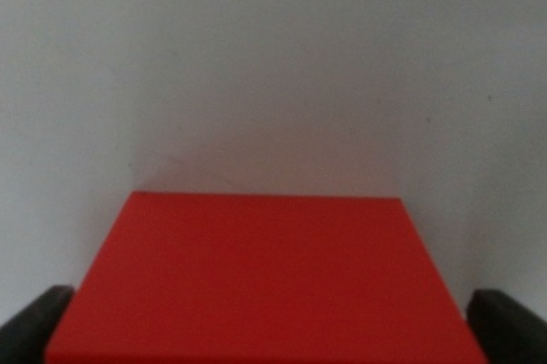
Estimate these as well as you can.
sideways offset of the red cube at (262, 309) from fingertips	Left: 2 mm.
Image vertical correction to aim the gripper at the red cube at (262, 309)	Up.
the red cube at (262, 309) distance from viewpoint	87 mm.
